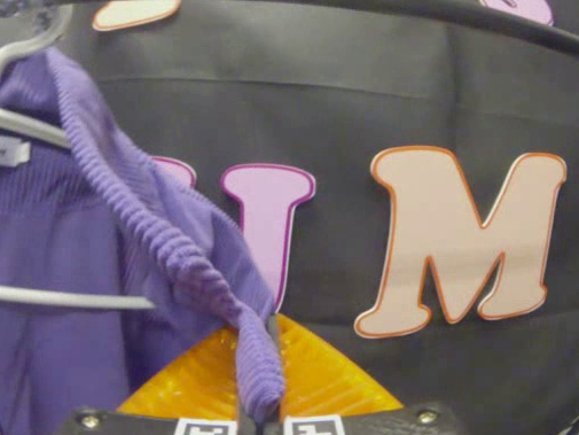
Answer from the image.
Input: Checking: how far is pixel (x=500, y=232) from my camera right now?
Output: Somewhere near 475 millimetres.
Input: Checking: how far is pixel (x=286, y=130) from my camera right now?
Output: Somewhere near 475 millimetres.
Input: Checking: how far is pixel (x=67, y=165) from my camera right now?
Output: Somewhere near 156 millimetres.
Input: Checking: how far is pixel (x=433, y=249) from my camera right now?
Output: Somewhere near 468 millimetres.
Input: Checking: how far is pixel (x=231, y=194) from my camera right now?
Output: Somewhere near 473 millimetres.
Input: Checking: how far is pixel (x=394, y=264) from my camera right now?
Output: Somewhere near 468 millimetres.
